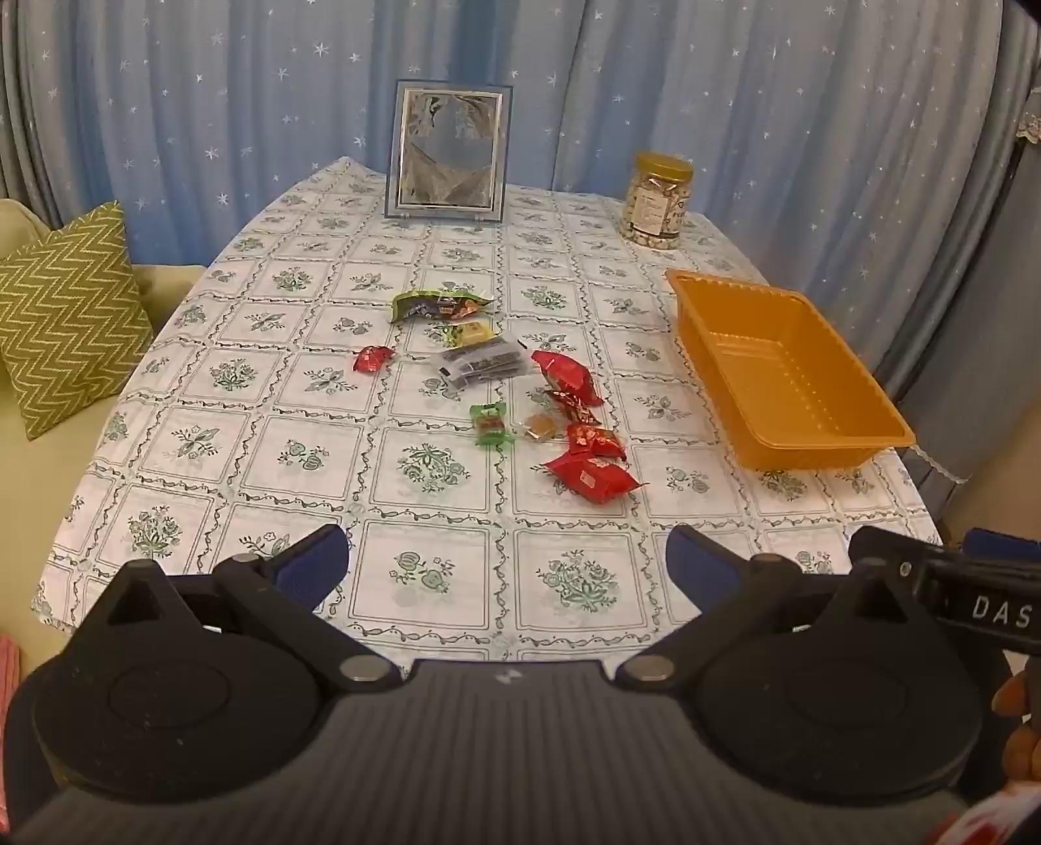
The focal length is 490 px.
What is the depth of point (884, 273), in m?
1.051
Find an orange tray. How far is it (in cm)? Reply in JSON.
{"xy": [797, 403], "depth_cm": 47.7}
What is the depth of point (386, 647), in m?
0.254
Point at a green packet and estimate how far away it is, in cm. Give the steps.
Location: (417, 303)
Endpoints: (392, 307), (490, 302)
Apparent span = sqrt((490 - 392)^2 + (307 - 302)^2) = 98 px
Real span ≈ 10.2 cm
Depth = focal length * real span / apparent span = 490 * 10.2 / 98 = 51.0 cm
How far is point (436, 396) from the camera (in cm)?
41.6
